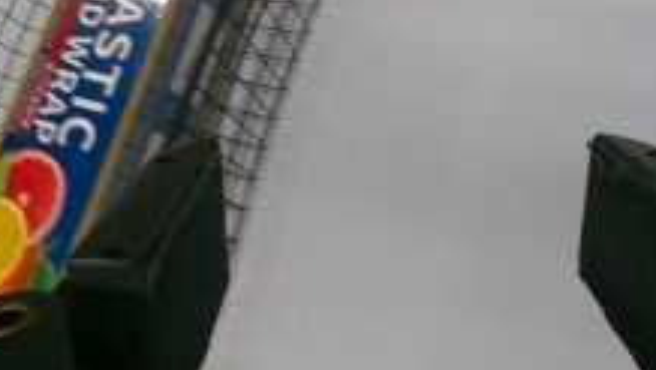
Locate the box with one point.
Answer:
[97,61]

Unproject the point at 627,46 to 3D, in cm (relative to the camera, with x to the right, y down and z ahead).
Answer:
(11.4, -5.3, 24.1)

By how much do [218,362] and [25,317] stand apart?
0.654 ft

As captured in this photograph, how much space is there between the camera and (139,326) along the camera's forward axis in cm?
6.9

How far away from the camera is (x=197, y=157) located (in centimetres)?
9.3

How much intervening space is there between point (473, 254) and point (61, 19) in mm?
185

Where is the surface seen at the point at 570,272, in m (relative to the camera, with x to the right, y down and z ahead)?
(0.086, 0.031, 0.231)

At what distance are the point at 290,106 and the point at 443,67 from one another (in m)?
0.066

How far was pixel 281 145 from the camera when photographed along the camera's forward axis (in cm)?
27.3

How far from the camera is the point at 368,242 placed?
254 mm

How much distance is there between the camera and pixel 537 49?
0.824 ft

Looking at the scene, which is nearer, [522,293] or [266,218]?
[522,293]

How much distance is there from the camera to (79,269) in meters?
0.068

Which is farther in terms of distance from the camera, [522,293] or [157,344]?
[522,293]

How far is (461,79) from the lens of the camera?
10.14 inches

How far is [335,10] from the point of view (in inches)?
11.07

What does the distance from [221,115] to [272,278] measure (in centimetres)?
7.4
